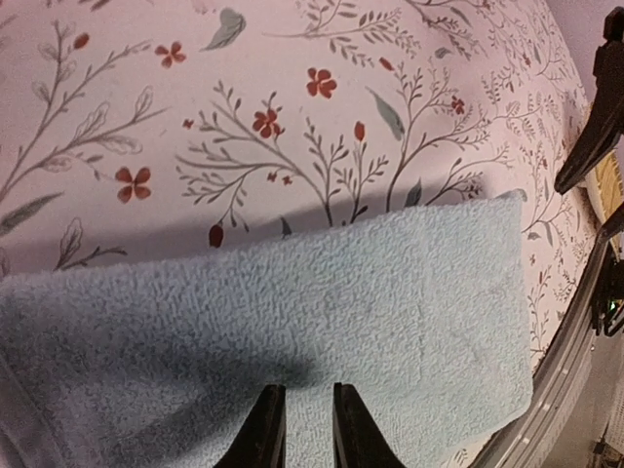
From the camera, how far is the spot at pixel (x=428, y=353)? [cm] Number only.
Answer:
13.8
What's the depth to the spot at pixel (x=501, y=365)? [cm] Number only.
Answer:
16.8
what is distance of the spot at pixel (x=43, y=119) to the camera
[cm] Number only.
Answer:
8.9
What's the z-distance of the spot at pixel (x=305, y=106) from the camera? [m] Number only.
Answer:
0.139
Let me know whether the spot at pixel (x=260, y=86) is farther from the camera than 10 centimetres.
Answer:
Yes
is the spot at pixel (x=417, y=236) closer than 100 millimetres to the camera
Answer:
No
